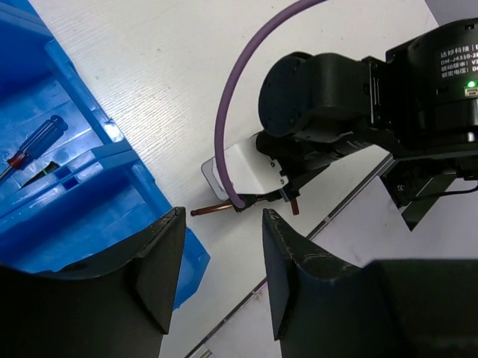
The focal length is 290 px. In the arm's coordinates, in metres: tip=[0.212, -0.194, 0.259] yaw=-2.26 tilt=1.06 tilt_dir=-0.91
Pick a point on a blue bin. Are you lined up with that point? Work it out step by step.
Blue bin: at (101, 197)
Going straight down, the gripper lands at: (163, 218)
Error right in the image ≈ -0.075 m
Error up in the image ≈ 0.025 m
Image right, in the arm's axes = (cos(yaw), sin(yaw)) = (cos(-2.26), sin(-2.26)) = (-0.636, -0.772)
Image up, in the arm's axes = (-sin(yaw), cos(yaw)) = (0.772, -0.636)
Move = error right × image right + error up × image up = -0.075 × (-0.636, -0.772) + 0.025 × (0.772, -0.636) = (0.067, 0.042) m
Target = tip + move = (0.212, -0.194) + (0.067, 0.042) = (0.279, -0.152) m
Distance to move = √(0.067² + 0.042²) = 0.079 m
Lined up (within 0.02 m)? 0.079 ≥ 0.02, so no
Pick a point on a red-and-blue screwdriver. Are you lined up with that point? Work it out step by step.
Red-and-blue screwdriver: at (52, 130)
Going straight down, the gripper lands at: (163, 218)
Error right in the image ≈ -0.132 m
Error up in the image ≈ 0.101 m
Image right, in the arm's axes = (cos(yaw), sin(yaw)) = (cos(-2.26), sin(-2.26)) = (-0.636, -0.772)
Image up, in the arm's axes = (-sin(yaw), cos(yaw)) = (0.772, -0.636)
Move = error right × image right + error up × image up = -0.132 × (-0.636, -0.772) + 0.101 × (0.772, -0.636) = (0.162, 0.038) m
Target = tip + move = (0.212, -0.194) + (0.162, 0.038) = (0.374, -0.156) m
Distance to move = √(0.162² + 0.038²) = 0.166 m
Lined up (within 0.02 m)? 0.166 ≥ 0.02, so no
